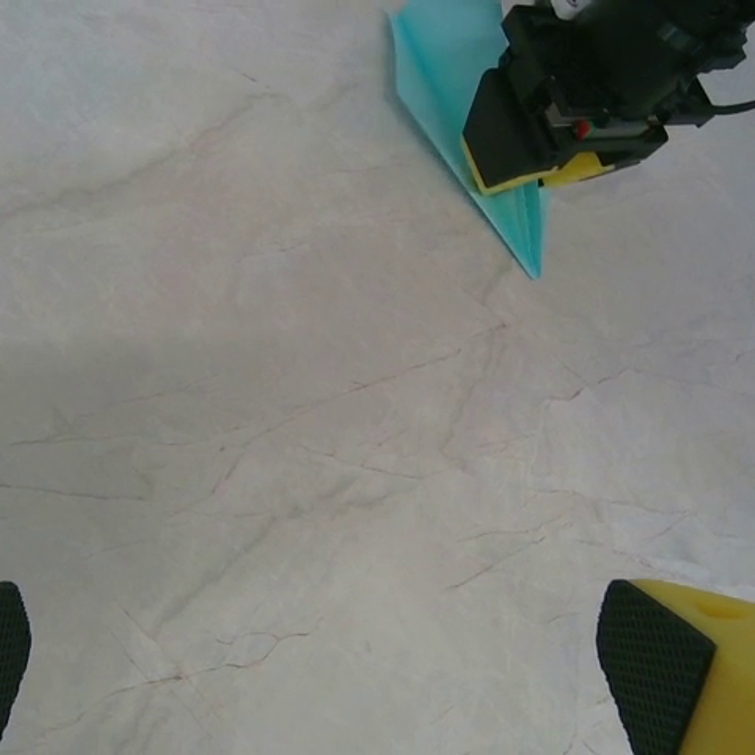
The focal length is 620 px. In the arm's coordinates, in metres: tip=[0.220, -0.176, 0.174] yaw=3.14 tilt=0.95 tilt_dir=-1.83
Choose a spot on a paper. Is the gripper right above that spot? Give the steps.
Paper: pixel (449, 40)
Spot straight below the gripper: (168, 651)
Offset right in the picture: about 0.143 m
Offset up in the picture: about 0.363 m
Picture right, in the arm's axes = (cos(yaw), sin(yaw)) = (cos(3.14), sin(3.14)) = (-1.000, 0.002)
Picture up, in the arm's axes = (-sin(yaw), cos(yaw)) = (-0.002, -1.000)
Move = offset right * picture right + offset up * picture up = 0.143 * (-1.000, 0.002) + 0.363 * (-0.002, -1.000) = (-0.144, -0.363) m
New position = tip + move = (0.220, -0.176) + (-0.144, -0.363) = (0.076, -0.539) m
Length of the move = sqrt((-0.144)^2 + (-0.363)^2) = 0.391 m
Lined up (within 0.02 m)? 0.391 >= 0.02, so no
